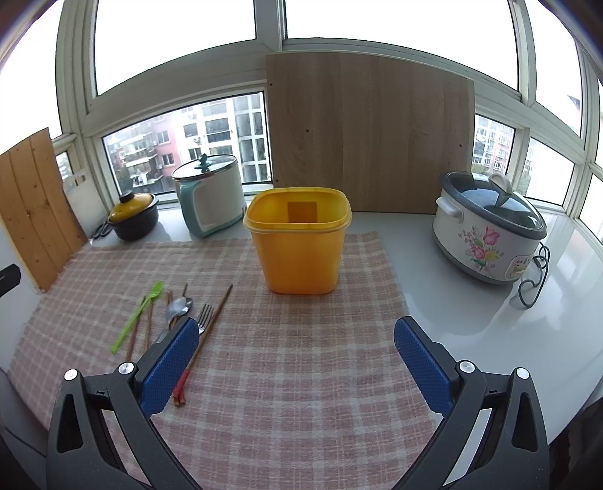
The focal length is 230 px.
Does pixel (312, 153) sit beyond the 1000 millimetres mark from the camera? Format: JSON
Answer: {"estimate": false}
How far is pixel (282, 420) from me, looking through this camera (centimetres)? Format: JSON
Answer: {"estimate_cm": 22}
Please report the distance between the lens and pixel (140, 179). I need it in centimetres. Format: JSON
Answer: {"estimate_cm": 67}
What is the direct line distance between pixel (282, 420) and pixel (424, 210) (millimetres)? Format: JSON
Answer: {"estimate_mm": 587}
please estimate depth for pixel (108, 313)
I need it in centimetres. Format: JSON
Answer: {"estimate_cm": 34}
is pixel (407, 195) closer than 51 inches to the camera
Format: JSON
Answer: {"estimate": true}
